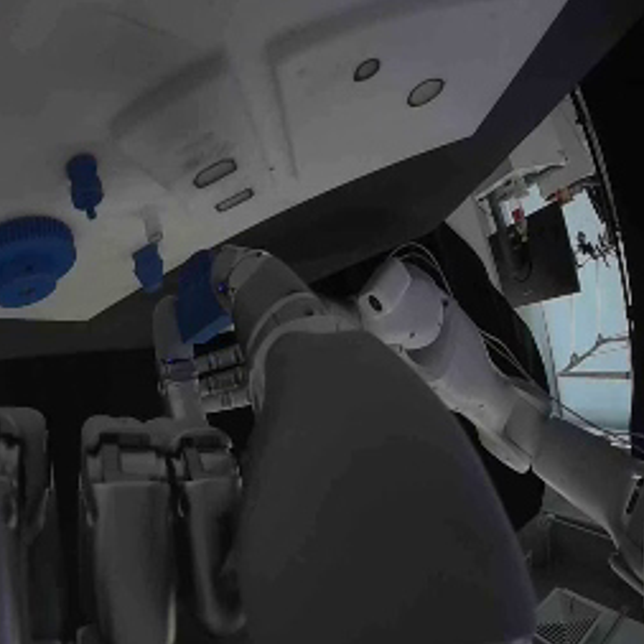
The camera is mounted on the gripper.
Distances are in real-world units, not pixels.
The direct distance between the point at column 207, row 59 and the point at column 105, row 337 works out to 15.1 in.
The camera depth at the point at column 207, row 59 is 4.3 in.
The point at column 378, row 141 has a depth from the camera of 8.7 in.
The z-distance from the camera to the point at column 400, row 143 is 9.4 in.
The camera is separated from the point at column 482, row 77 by 7.2 in.
